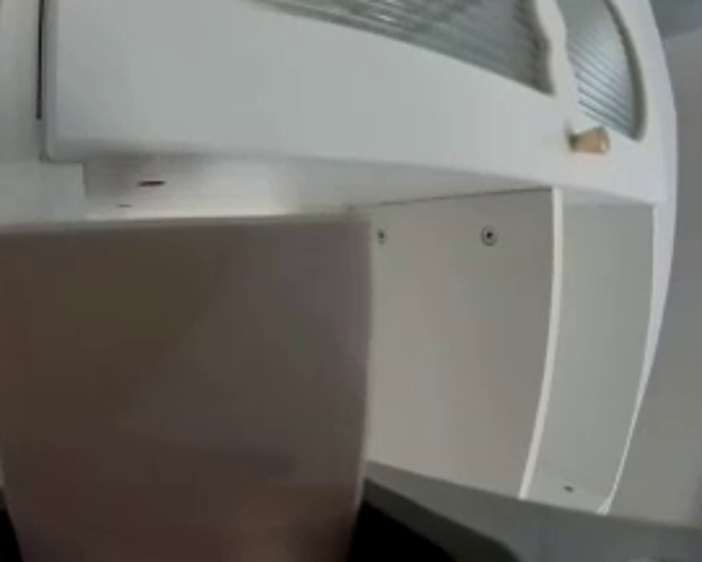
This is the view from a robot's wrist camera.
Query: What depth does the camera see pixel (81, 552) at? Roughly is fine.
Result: ~5 centimetres
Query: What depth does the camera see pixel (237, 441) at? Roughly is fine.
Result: ~6 centimetres
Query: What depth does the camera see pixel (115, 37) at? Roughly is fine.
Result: ~10 centimetres
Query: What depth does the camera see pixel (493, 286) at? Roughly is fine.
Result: ~34 centimetres
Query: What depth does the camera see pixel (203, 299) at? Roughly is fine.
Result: ~5 centimetres
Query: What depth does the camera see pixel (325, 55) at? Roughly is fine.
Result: ~15 centimetres
